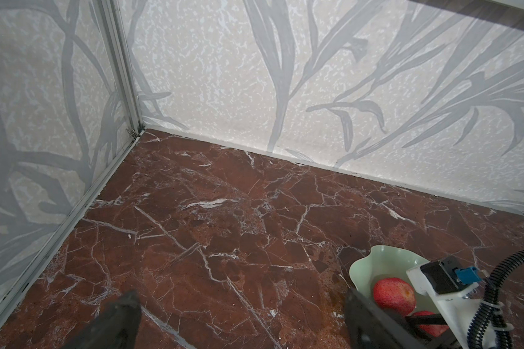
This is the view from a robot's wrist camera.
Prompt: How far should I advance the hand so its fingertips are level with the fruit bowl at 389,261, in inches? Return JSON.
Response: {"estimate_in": 8.4}

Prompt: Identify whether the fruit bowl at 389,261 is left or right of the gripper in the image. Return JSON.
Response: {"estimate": "right"}

